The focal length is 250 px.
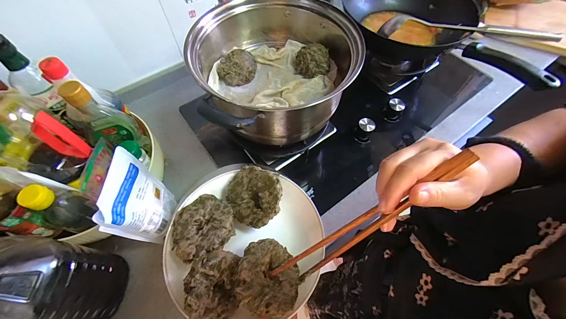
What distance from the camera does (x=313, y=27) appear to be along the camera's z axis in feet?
1.739

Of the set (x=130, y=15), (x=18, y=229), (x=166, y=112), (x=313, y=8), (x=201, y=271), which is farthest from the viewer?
(x=166, y=112)

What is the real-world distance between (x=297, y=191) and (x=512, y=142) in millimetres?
259

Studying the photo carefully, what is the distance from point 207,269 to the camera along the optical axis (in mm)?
270

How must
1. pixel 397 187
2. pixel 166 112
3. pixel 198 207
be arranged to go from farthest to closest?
1. pixel 166 112
2. pixel 198 207
3. pixel 397 187

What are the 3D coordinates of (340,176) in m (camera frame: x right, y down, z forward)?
(0.133, 0.040, 0.578)

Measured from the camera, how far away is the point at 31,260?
302 mm

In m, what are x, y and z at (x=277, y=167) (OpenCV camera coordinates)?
(-0.013, 0.019, 0.569)

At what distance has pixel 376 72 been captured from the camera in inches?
27.63

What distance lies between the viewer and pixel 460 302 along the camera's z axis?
0.241 metres

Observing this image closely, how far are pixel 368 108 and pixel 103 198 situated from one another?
0.591m

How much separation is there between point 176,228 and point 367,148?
456 millimetres

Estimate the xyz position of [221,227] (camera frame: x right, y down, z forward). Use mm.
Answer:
(-79, 86, 318)

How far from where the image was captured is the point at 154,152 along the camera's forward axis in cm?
49.1

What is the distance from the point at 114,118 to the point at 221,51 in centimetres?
26.2

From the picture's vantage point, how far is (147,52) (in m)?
0.620

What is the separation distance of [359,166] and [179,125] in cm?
45.6

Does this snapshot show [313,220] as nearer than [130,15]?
Yes

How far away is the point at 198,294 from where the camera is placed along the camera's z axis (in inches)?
10.24

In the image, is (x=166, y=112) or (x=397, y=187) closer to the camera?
(x=397, y=187)

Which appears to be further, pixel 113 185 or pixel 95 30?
pixel 95 30

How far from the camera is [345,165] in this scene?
0.582 m

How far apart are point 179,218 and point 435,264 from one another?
323mm
